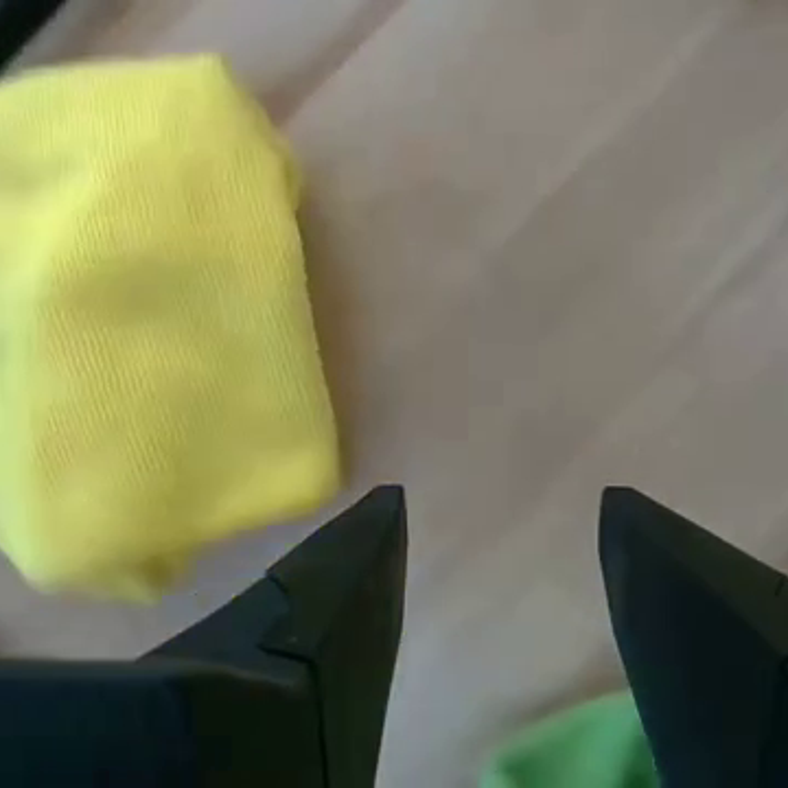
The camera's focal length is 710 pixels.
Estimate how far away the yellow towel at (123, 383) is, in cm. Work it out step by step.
True span ≈ 16.4 cm
Endpoints: (6, 80), (189, 551)
Span in the image = √((189 - 6)² + (551 - 80)²) = 505 px
Distance = focal length · true span / span in the image = 710 · 16.4 / 505 = 23.1 cm
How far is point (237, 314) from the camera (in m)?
0.220
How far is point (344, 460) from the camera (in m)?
0.253
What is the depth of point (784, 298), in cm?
24.2
